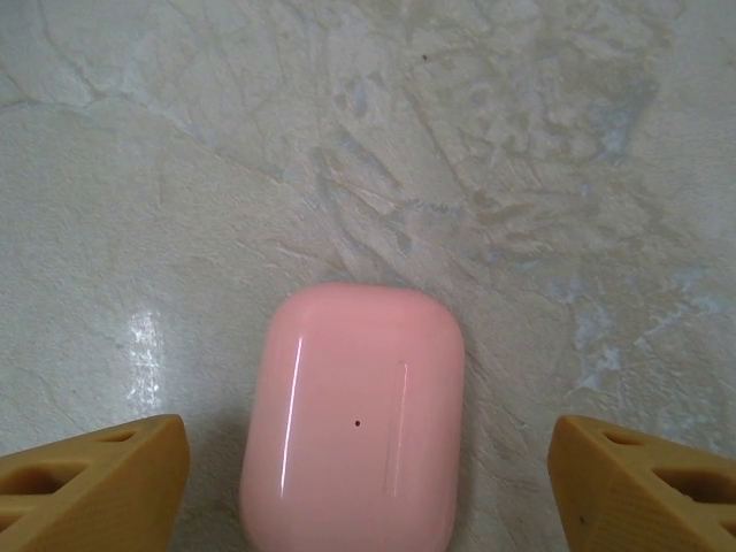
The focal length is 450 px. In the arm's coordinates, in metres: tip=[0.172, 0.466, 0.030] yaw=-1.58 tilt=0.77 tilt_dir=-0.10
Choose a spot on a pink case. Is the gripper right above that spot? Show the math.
Pink case: at (353, 447)
Where the gripper would land: (368, 436)
Error right in the image ≈ -0.004 m
Error up in the image ≈ -0.002 m
Image right, in the arm's axes = (cos(yaw), sin(yaw)) = (cos(-1.58), sin(-1.58)) = (-0.009, -1.000)
Image up, in the arm's axes = (-sin(yaw), cos(yaw)) = (1.000, -0.009)
Move = error right × image right + error up × image up = -0.004 × (-0.009, -1.000) + (-0.002) × (1.000, -0.009) = (-0.002, 0.004) m
New position = tip + move = (0.172, 0.466) + (-0.002, 0.004) = (0.170, 0.470) m
Distance to move = √((-0.002)² + 0.004²) = 0.004 m
Lined up (within 0.02 m)? 0.004 < 0.02, so yes
